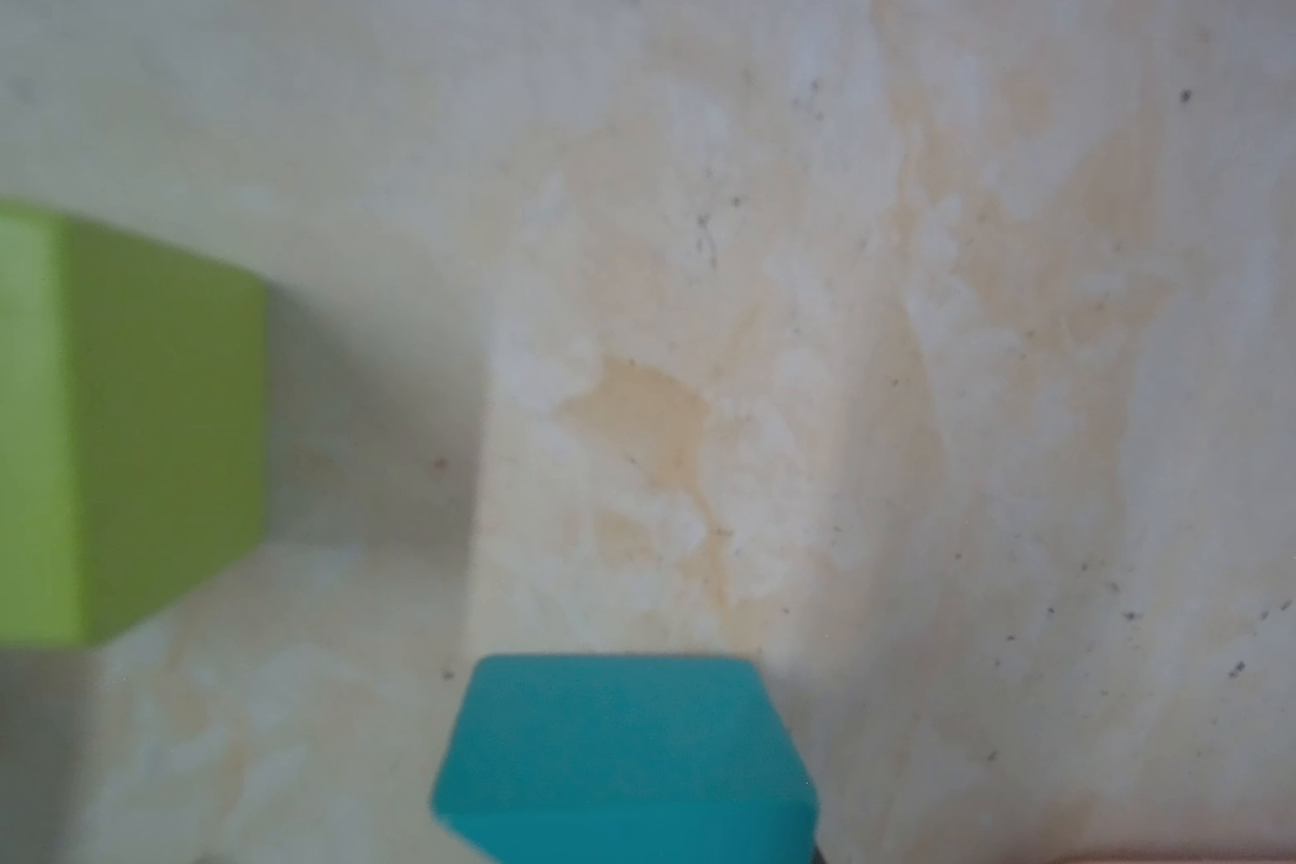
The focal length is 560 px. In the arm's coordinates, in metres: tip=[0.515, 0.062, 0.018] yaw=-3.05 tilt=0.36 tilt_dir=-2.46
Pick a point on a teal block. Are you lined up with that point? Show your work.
Teal block: at (642, 855)
Going straight down, the gripper lands at: (708, 816)
Error right in the picture ≈ -0.016 m
Error up in the picture ≈ 0.023 m, ignoring height (the point only appears below the landing spot because of the viewpoint)
Picture right, in the arm's axes = (cos(yaw), sin(yaw)) = (cos(-3.05), sin(-3.05)) = (-0.996, -0.091)
Picture up, in the arm's axes = (-sin(yaw), cos(yaw)) = (0.091, -0.996)
Move = error right × picture right + error up × picture up = -0.016 × (-0.996, -0.091) + 0.023 × (0.091, -0.996) = (0.018, -0.021) m
Goal = tip + move = (0.515, 0.062) + (0.018, -0.021) = (0.533, 0.041) m
Length of the move = √(0.018² + (-0.021)²) = 0.028 m
Lined up (within 0.02 m)? 0.028 ≥ 0.02, so no
